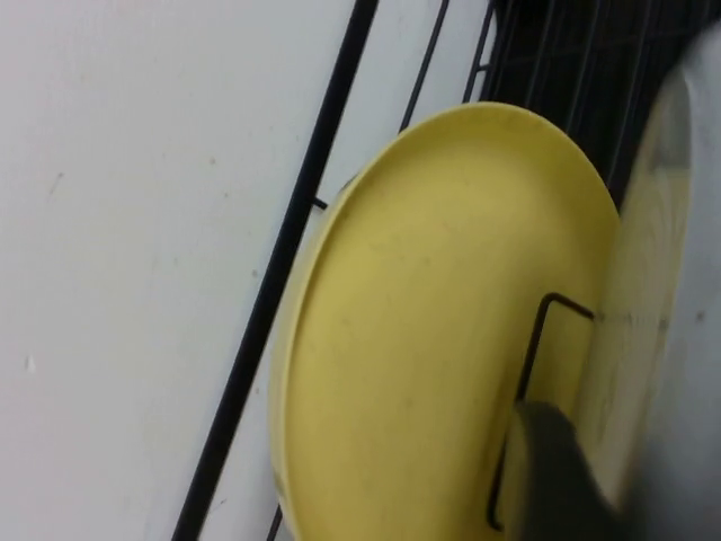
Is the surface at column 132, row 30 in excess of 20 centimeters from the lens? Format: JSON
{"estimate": true}
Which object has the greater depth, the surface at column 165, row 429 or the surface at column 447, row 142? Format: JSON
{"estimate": "surface at column 165, row 429"}
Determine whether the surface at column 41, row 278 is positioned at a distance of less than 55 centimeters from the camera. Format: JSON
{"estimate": true}
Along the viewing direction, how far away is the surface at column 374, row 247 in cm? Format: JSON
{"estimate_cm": 22.8}
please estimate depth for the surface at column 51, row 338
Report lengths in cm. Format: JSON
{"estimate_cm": 24.8}
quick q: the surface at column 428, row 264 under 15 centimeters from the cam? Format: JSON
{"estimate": false}
